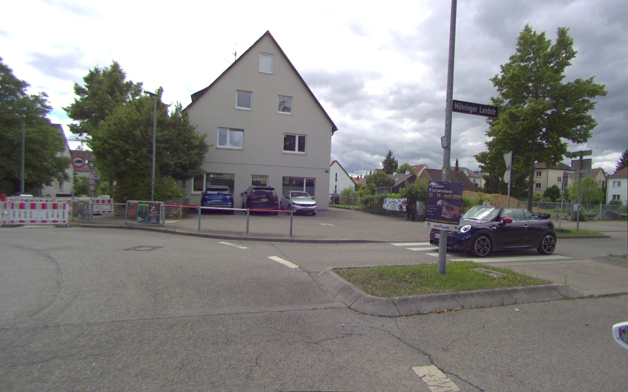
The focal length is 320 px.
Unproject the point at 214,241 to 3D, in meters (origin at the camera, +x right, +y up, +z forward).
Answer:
(-3.23, -1.30, 10.18)

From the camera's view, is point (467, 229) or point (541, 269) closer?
point (541, 269)

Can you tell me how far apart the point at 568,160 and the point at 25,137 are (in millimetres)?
53577

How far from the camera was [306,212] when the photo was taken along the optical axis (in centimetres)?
2057

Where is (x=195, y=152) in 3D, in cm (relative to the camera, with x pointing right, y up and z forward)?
(-721, 264, 1924)

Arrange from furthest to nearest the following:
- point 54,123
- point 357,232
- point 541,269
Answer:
point 54,123, point 357,232, point 541,269

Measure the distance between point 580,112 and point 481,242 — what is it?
31.9ft

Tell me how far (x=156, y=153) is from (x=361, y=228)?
37.5 ft

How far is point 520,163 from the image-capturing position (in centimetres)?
1783

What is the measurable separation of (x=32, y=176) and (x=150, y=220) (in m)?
39.8

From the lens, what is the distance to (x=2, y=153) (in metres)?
40.6

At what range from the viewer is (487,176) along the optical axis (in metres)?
79.5

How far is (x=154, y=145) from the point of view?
16.9 metres

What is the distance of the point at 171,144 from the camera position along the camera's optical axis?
18075mm

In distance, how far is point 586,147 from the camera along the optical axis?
16245mm

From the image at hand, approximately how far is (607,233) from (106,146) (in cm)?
2566

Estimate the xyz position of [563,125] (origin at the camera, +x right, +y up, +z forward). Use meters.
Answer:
(11.55, 3.28, 15.04)

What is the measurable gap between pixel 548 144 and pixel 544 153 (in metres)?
0.47

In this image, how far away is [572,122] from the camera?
1458 cm

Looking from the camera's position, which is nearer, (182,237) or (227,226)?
(182,237)

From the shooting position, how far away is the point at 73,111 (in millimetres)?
24846

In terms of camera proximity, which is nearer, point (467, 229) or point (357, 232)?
point (467, 229)

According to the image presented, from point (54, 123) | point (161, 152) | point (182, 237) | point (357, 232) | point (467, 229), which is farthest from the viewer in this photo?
point (54, 123)
